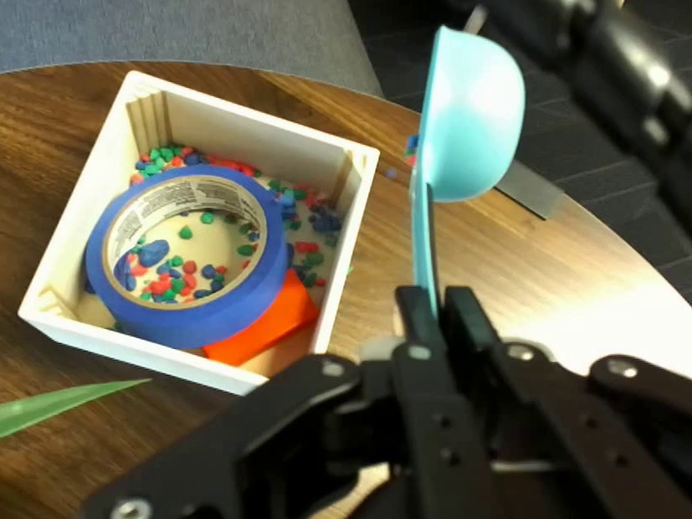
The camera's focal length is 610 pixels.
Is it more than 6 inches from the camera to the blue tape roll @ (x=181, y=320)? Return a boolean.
true

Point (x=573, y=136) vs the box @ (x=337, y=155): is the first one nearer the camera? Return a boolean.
false

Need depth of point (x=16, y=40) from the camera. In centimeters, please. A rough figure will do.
around 103 centimeters

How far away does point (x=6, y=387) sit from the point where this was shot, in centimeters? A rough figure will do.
around 30 centimeters

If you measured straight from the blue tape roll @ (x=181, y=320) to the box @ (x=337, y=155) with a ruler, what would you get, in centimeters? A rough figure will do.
around 11 centimeters

